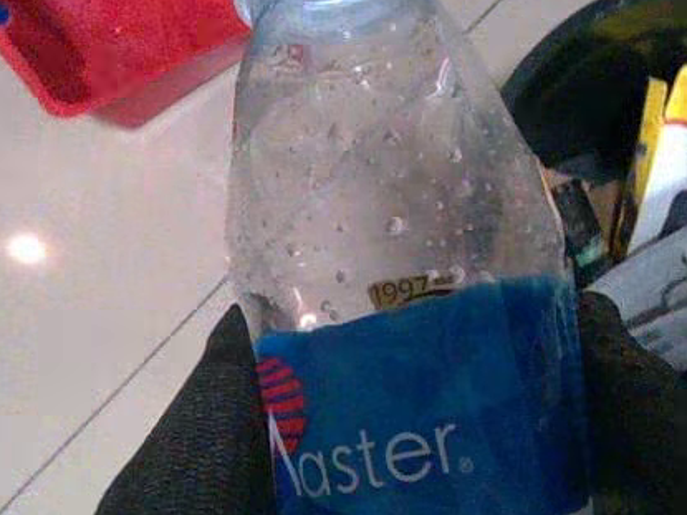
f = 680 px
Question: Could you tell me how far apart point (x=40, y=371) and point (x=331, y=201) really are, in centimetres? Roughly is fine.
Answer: 65 centimetres

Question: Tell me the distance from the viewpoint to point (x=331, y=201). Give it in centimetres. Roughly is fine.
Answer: 8 centimetres

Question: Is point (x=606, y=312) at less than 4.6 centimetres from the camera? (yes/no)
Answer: No

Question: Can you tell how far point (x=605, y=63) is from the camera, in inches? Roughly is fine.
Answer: 16 inches

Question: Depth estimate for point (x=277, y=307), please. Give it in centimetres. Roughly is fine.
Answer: 8 centimetres

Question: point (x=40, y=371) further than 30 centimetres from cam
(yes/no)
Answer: Yes

